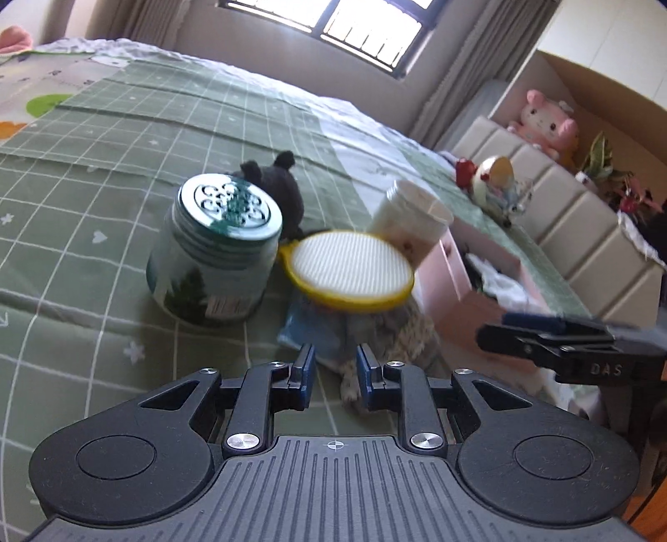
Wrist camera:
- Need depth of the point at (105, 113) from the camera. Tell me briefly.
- 32 centimeters.
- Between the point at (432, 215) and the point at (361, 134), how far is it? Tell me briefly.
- It's about 65 centimeters.
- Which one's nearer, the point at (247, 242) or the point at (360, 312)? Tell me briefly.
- Closer: the point at (247, 242)
